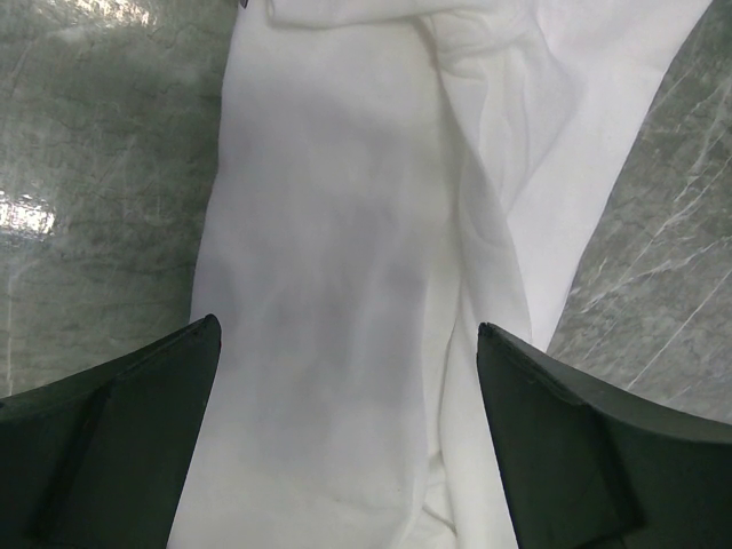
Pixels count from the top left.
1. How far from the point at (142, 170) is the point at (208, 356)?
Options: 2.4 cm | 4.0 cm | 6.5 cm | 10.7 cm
6.5 cm
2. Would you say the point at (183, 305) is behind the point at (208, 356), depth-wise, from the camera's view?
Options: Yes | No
Yes
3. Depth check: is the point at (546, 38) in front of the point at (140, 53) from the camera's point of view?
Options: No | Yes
No
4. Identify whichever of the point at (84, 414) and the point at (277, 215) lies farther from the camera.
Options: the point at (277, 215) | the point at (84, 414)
the point at (277, 215)
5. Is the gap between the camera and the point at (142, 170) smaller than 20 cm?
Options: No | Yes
Yes
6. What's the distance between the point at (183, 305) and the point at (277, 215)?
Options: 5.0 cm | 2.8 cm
5.0 cm
